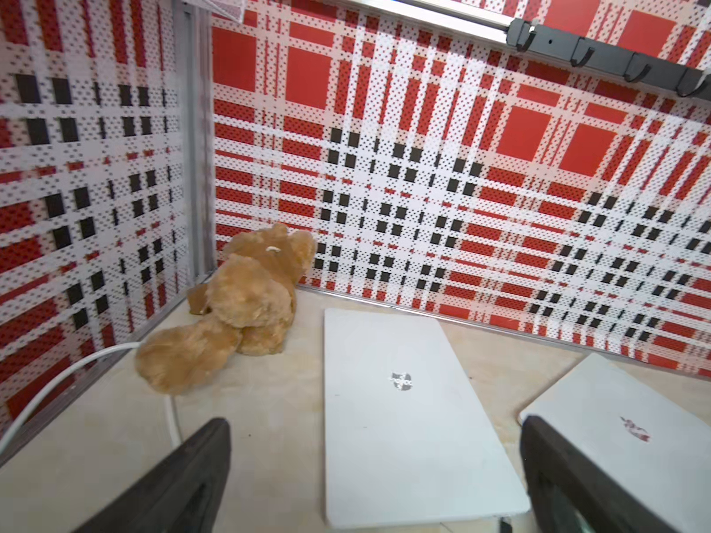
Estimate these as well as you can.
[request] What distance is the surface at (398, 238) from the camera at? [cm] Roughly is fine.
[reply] about 60 cm
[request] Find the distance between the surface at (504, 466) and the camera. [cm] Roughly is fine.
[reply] about 33 cm
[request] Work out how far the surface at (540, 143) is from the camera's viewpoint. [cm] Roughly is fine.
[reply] about 50 cm
